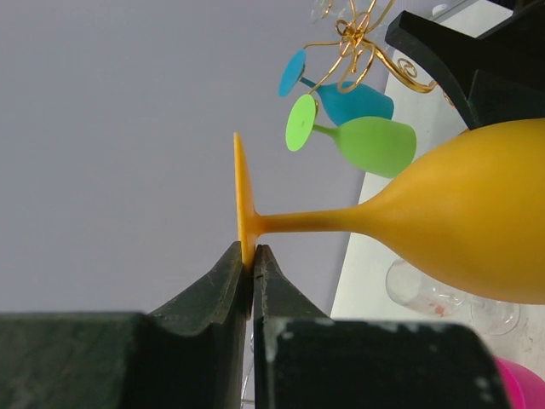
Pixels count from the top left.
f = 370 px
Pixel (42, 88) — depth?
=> 58.7 centimeters
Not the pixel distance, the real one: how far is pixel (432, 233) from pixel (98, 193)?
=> 59.9 centimeters
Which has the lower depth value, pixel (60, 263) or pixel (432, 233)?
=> pixel (432, 233)
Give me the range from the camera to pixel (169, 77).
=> 68.8 centimeters
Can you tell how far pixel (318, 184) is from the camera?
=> 83.4 centimeters
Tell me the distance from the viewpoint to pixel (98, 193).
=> 62.0 centimeters
